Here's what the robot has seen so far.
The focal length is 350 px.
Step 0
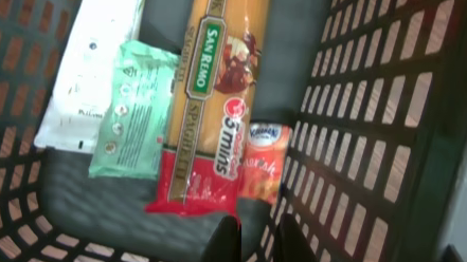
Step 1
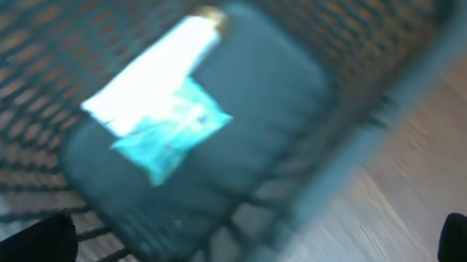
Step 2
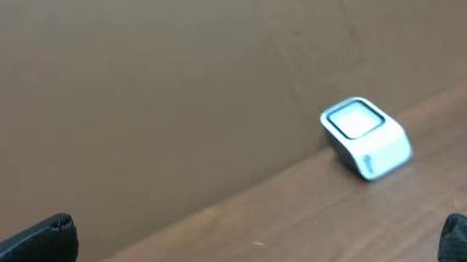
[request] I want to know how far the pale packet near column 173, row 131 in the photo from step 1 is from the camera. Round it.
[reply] 0.47 meters
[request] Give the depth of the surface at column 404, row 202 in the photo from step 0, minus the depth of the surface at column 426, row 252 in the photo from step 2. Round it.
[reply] 0.05 meters
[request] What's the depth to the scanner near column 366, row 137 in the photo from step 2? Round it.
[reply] 0.52 meters
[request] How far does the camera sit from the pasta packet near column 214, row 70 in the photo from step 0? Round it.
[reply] 0.32 meters
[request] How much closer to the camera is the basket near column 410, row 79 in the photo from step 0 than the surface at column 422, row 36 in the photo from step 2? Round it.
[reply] 0.46 meters
